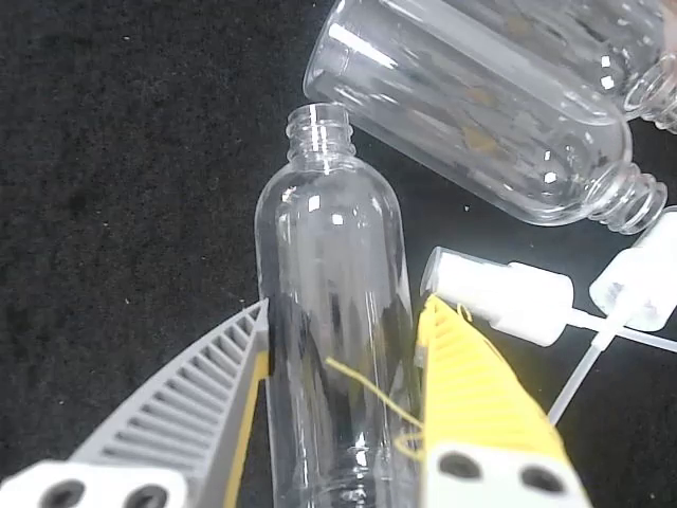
Camera-to-surface at 309,164 range (mm)? No need to be exact. Write numbers in words.
one hundred thirty-three millimetres
How much extra distance from the camera does the surface at 166,160 have compared with the surface at 359,223 (mm)? No need to be exact. Write numbers in words.
thirty-five millimetres
How far away does the surface at 39,111 sit from the point where this was shot (mm)? No need to be exact. Write numbers in words.
one hundred sixty-two millimetres
For my depth test, please say which of the surface at 555,315 and the surface at 489,424 is the farther object.
the surface at 555,315
What depth would a depth sensor at the camera report for the surface at 662,291 (mm)? No need to be exact. Write numbers in words.
one hundred forty-eight millimetres
How much distance lies between the surface at 166,160 and the surface at 662,291, point to point (mm)? No need to be exact. Write numbers in words.
one hundred sixty-four millimetres
